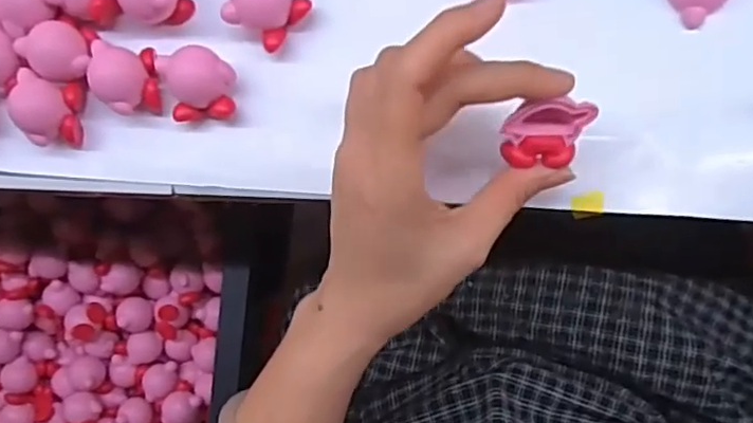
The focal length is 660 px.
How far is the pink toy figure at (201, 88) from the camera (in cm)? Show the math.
Edge pixels: (159, 75), (236, 75)
Actual size ≈ 3.9 cm
Size in pixels = 236 − 159 = 77 px
Distance from the camera = focal length × actual size / size in pixels = 660 × 3.9 / 77 = 33.4 cm
